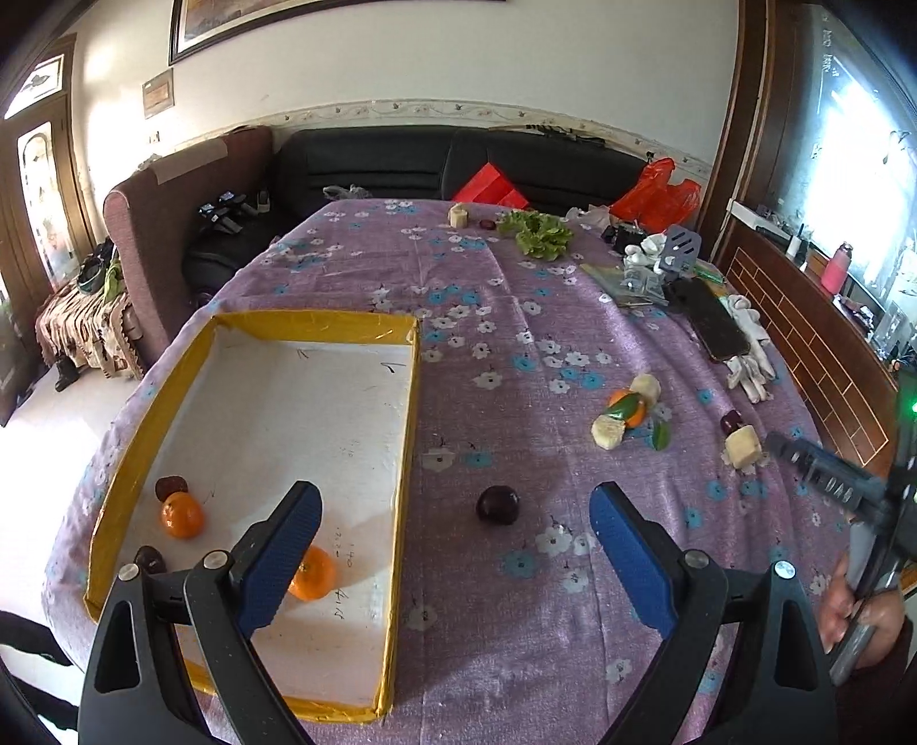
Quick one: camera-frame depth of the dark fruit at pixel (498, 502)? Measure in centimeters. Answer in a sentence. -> In this image, the depth of the dark fruit at pixel (498, 502) is roughly 22.4 centimeters.
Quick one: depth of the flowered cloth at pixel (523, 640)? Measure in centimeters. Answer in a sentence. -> In this image, the depth of the flowered cloth at pixel (523, 640) is roughly 17.6 centimeters.
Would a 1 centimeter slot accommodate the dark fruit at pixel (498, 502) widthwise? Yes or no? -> No.
